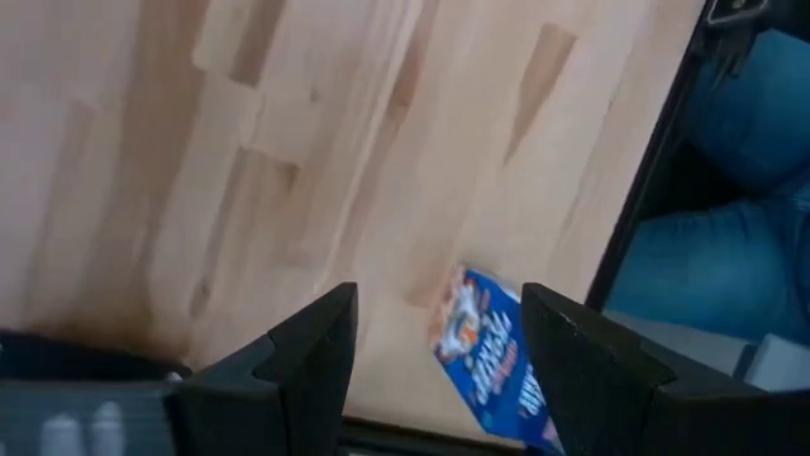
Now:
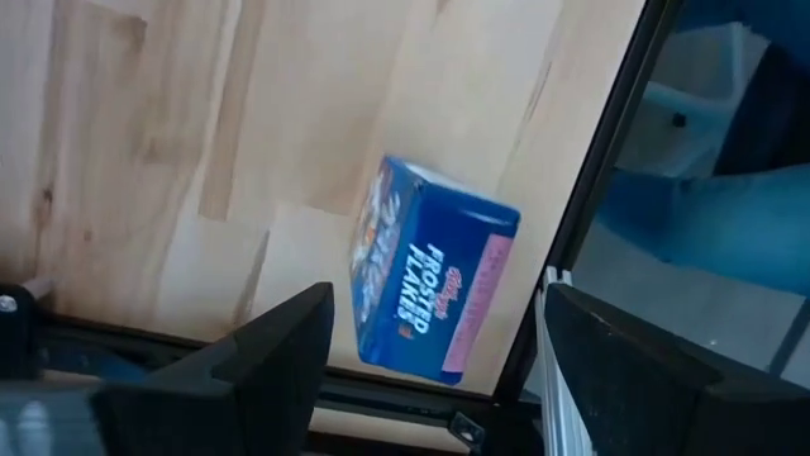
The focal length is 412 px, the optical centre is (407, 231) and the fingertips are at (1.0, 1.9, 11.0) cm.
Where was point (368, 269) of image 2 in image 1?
[477, 363]
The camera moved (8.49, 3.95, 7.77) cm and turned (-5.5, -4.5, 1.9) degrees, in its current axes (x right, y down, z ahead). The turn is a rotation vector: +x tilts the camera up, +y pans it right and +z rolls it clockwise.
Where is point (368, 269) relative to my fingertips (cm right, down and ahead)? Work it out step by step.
Same point in image 1: (477, 363)
Lens distortion: small
Corrected for the turn = (477, 363) rotated by (5.5, 4.5, -1.9) degrees = (512, 319)
Disparity in x = 512 - 368 = 144 px
Pixels from centre = 512 - 407 = 105 px
Depth = (focal length · move right - pixels from centre · move ahead) / disparity = (412 · 8.49 - 105 · 7.77) / 144 = (3497.88 - 815.85) / 144 = 2682.03 / 144 = 18.6 cm
Right of the camera = (x - centre x) · depth / focal length = (368 - 407) · 18.6 / 412 = -1.8 cm
Down from the camera = (y - centre y) · depth / focal length = (269 - 231) · 18.6 / 412 = 1.7 cm
Offset = (right, down, depth) - fingertips = (-1.8, 1.7, 18.6) - (1.0, 1.9, 11.0) = (-2.8, -0.2, 7.6) cm
Would the fingertips close on that exact spot? no
